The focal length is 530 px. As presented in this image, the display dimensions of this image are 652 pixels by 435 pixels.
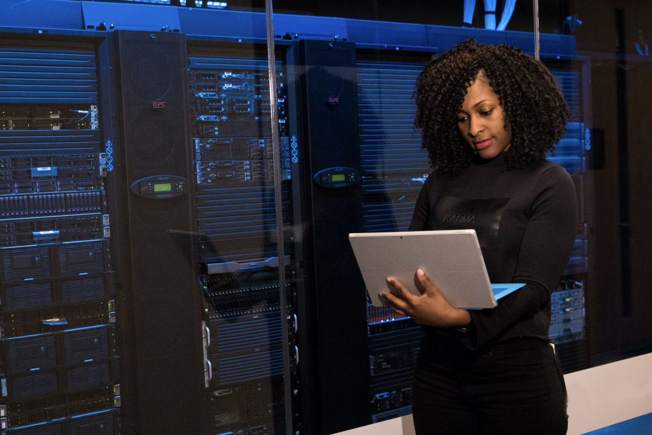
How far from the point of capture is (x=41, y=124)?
6.36 feet

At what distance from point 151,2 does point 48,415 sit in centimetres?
163

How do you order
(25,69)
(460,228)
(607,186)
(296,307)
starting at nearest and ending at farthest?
(460,228) → (25,69) → (296,307) → (607,186)

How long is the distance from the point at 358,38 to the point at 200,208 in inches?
41.6

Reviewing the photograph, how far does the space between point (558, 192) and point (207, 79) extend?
150 cm

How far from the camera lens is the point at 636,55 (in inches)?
122

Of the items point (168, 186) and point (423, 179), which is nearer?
point (168, 186)

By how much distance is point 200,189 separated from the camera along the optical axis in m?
2.16

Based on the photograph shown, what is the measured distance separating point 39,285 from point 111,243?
0.95 feet

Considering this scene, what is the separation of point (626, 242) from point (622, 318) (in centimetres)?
45

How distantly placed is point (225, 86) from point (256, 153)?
0.30 meters

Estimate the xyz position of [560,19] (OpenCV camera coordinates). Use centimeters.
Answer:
(128, -108, 287)

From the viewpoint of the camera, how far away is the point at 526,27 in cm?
279

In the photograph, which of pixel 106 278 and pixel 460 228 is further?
pixel 106 278

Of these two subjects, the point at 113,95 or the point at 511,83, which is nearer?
the point at 511,83

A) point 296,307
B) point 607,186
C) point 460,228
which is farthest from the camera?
point 607,186

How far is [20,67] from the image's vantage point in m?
1.92

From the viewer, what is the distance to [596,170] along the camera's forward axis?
2.98 meters

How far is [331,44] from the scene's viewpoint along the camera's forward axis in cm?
233

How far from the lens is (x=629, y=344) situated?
3098 mm

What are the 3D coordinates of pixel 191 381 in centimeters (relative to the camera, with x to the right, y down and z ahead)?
(-55, 67, 214)

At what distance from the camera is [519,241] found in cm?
123

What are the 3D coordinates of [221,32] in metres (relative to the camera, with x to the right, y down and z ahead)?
(-0.43, -0.77, 2.18)
